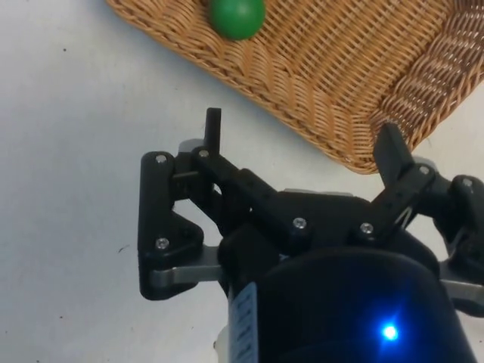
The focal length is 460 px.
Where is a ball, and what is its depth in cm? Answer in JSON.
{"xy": [237, 15], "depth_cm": 34.9}
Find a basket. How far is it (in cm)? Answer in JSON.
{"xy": [340, 68], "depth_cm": 41.4}
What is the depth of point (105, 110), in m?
0.43
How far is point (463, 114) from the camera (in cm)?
45.7
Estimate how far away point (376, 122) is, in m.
0.43
